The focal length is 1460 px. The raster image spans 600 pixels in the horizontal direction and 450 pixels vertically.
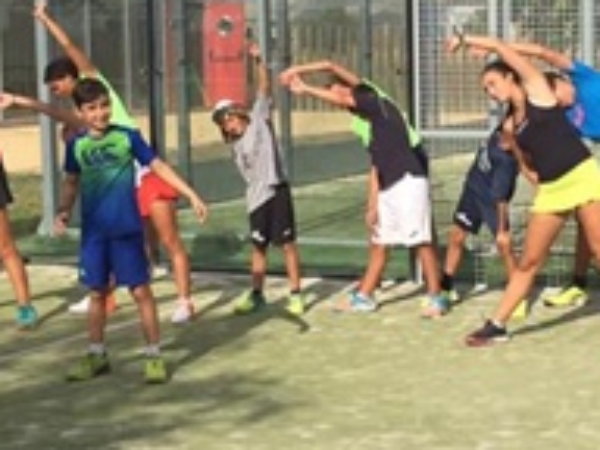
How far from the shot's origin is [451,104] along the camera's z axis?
10497mm

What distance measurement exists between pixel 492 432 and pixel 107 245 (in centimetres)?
239

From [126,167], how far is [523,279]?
2.29m

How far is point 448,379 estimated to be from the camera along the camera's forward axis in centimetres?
767

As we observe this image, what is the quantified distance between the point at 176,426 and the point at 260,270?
3077mm

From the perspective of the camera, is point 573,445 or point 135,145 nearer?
point 573,445

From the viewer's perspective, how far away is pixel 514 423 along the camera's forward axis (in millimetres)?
6703

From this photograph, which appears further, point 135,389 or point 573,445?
point 135,389

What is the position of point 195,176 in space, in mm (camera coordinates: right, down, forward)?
(-933, -444, 13530)

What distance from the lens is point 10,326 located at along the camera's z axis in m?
9.68

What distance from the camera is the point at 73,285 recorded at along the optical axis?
36.4 feet

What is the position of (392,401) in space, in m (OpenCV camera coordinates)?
(0.46, 0.87, 7.26)

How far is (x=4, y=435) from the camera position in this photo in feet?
22.6

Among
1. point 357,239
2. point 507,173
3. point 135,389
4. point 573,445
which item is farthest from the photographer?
point 357,239

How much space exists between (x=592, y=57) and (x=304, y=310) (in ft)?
8.68

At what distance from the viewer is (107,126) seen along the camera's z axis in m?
8.02

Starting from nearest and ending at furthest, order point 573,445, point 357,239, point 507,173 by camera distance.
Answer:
point 573,445, point 507,173, point 357,239

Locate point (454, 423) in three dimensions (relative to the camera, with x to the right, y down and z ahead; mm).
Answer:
(715, 918, 6765)

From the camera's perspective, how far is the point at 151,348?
26.0ft

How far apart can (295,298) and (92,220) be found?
213 centimetres

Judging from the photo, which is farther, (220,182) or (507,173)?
(220,182)

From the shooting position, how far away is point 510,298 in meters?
8.36

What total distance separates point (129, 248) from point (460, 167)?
8.34 metres
